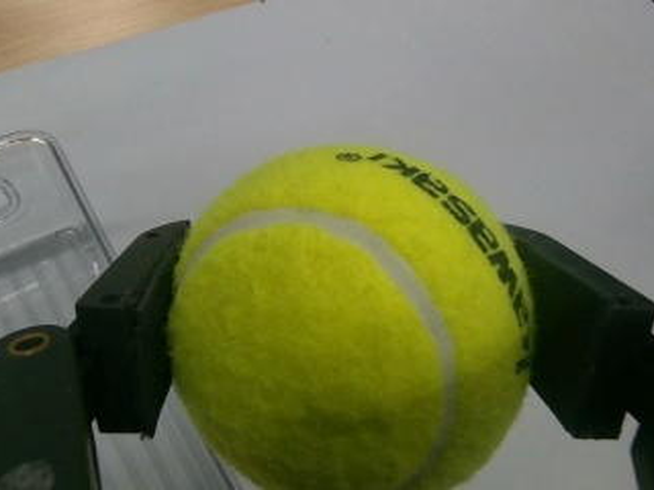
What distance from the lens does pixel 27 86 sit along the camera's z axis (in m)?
0.24

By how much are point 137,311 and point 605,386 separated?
7.5 centimetres

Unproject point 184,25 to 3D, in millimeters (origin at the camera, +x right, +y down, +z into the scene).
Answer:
(-97, -150, 295)

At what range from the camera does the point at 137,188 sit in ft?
0.79

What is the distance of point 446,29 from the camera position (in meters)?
0.37

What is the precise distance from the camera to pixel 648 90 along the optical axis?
1.346 feet

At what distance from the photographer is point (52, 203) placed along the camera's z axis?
22.0 cm

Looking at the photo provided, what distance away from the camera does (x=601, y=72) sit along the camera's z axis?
0.40m

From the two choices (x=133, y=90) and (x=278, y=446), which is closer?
(x=278, y=446)

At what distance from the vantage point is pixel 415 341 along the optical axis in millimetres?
56

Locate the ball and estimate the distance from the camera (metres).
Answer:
[350,323], 0.055 metres

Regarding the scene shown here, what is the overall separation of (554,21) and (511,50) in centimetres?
7.3

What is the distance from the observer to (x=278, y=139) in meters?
0.28

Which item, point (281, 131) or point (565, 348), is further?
point (281, 131)

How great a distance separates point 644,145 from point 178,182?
0.37m

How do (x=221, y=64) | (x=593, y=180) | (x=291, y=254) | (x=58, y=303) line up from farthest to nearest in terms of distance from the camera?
(x=593, y=180) → (x=221, y=64) → (x=58, y=303) → (x=291, y=254)

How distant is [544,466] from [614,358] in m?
0.21

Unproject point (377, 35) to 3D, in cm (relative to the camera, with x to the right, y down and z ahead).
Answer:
(3.8, -16.1, 34.3)
